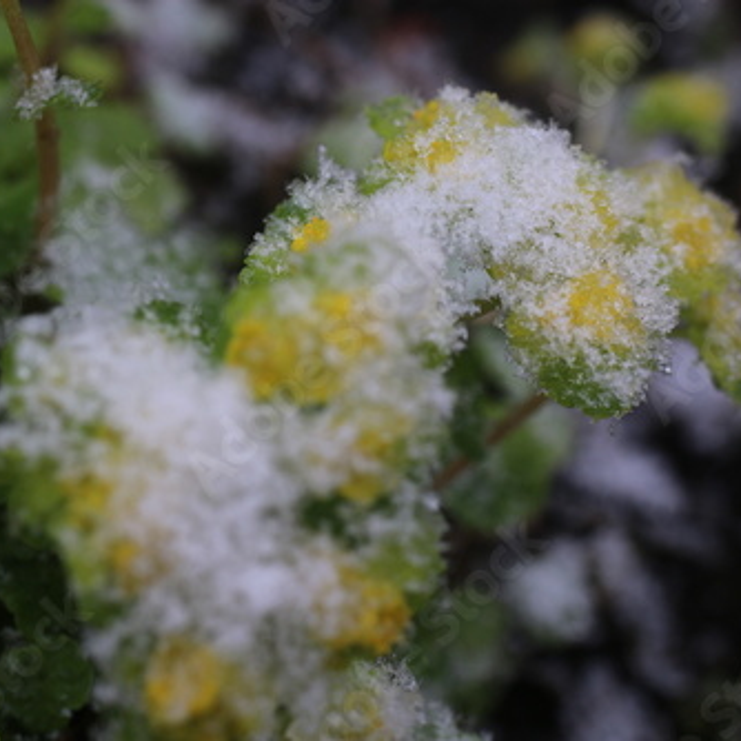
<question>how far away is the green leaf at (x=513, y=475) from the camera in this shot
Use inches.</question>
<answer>5</answer>
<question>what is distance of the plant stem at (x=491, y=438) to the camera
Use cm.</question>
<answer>12</answer>
